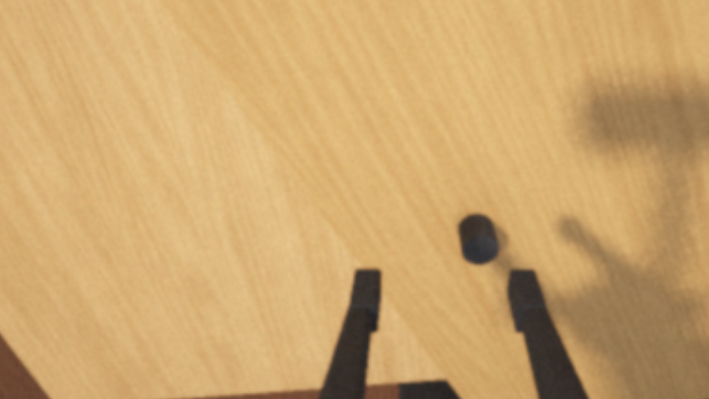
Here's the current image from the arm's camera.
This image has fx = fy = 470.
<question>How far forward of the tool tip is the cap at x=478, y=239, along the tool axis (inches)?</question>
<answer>Approximately 4 in.</answer>
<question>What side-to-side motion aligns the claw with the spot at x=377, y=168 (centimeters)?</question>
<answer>Left: 3 cm.</answer>
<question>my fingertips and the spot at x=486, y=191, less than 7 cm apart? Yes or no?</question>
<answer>No.</answer>
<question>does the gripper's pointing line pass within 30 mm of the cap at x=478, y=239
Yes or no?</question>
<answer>No.</answer>
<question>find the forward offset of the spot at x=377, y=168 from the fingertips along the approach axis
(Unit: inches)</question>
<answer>Approximately 4 in.</answer>
